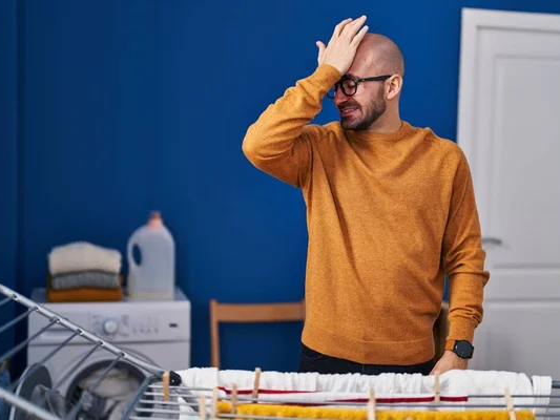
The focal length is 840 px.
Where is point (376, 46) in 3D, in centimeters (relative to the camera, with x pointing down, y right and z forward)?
(-38, 23, 199)

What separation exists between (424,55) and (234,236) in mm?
1181

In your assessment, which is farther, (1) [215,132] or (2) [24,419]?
(1) [215,132]

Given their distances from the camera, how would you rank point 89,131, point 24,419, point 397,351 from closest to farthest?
point 24,419, point 397,351, point 89,131

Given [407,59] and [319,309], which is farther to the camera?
[407,59]

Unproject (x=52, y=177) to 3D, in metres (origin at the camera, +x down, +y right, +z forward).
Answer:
(-0.13, -0.95, 3.52)

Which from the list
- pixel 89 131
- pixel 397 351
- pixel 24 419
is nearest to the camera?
pixel 24 419

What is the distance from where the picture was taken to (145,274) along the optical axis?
3.39 meters

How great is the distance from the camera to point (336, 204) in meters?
2.01

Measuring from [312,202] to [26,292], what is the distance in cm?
188

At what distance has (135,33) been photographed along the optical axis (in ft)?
11.7

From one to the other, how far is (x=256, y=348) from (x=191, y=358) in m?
0.29

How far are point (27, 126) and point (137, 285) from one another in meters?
0.81

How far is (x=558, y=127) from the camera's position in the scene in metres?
3.92

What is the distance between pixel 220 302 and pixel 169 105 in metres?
0.89

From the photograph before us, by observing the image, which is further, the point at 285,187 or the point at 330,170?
the point at 285,187

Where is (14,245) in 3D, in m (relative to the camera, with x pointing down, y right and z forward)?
(0.14, -1.07, 3.41)

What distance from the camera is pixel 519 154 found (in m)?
3.88

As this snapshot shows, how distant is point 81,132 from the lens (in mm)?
3538

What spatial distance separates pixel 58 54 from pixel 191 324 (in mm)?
1282

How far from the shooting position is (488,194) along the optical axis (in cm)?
384

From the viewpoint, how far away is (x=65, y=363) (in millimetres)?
3129

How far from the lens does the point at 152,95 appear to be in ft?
11.8
